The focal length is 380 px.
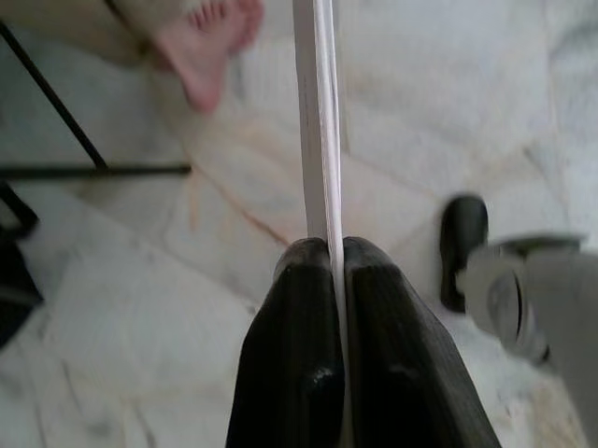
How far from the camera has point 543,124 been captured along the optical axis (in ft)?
2.002

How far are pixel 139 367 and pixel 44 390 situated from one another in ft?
0.886

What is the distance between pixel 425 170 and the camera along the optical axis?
25.18 inches

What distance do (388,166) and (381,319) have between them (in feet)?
2.008

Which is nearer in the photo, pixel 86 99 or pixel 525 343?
pixel 525 343

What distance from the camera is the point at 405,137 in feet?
2.123

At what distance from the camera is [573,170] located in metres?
0.601

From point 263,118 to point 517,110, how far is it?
1.406ft

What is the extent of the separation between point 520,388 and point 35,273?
1.006 metres

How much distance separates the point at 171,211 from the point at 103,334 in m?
0.314

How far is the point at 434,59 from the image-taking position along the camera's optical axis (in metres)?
0.642

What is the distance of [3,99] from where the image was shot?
87.7 centimetres

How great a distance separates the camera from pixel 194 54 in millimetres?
575

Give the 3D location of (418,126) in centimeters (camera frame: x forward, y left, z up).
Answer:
(64.4, -19.4, 16.1)

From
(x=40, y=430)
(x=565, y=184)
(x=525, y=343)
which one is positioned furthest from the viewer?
(x=40, y=430)

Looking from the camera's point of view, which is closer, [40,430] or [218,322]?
[218,322]

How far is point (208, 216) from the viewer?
2.349 feet

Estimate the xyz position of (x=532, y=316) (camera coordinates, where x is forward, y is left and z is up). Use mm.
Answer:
(277, -168, -70)

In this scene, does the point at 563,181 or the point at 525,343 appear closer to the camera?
the point at 525,343

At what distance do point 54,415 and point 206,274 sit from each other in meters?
0.505

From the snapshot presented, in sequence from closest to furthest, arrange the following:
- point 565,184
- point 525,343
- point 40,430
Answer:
point 525,343, point 565,184, point 40,430

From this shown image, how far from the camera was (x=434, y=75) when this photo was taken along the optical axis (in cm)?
64.1

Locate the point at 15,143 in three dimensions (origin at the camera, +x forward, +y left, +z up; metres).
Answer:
(0.872, 0.665, 0.180)
